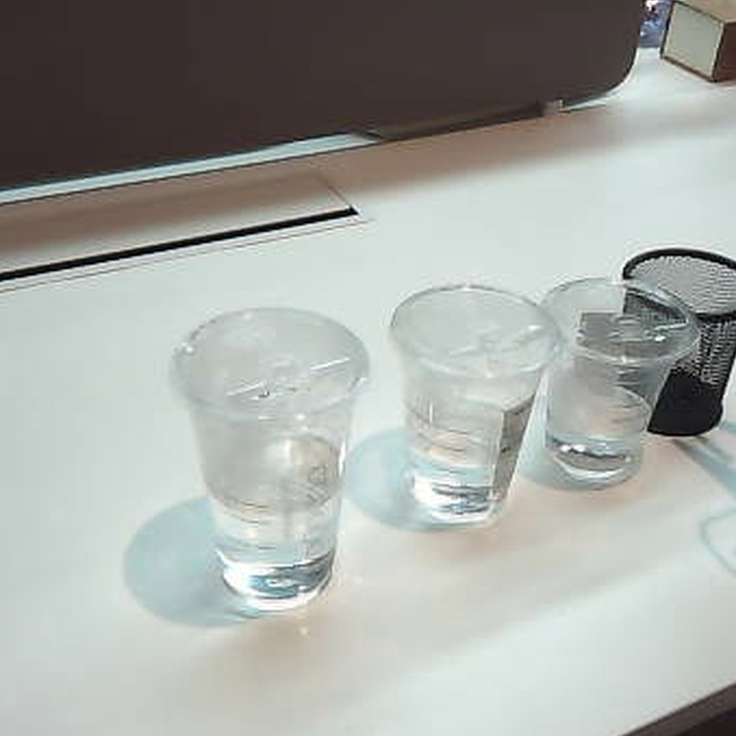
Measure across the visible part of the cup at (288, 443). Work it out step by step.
True span ≈ 15.8 cm
Opposite edges: (254, 308), (325, 584)
Span in the image = √((325 - 254)² + (584 - 308)²) = 285 px
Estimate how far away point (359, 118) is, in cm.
102.4
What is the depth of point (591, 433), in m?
0.611
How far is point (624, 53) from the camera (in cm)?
112.5
